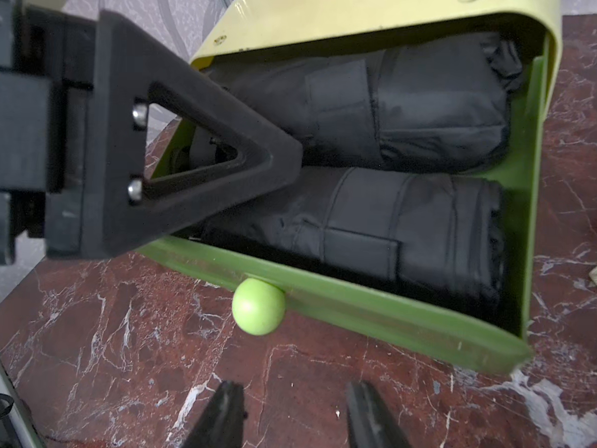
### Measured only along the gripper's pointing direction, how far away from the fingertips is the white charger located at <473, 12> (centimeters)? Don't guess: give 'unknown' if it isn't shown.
unknown

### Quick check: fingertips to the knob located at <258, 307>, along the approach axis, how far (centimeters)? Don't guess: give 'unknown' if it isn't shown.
4.5cm

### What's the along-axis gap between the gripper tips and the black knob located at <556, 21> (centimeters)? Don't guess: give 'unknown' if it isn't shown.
unknown

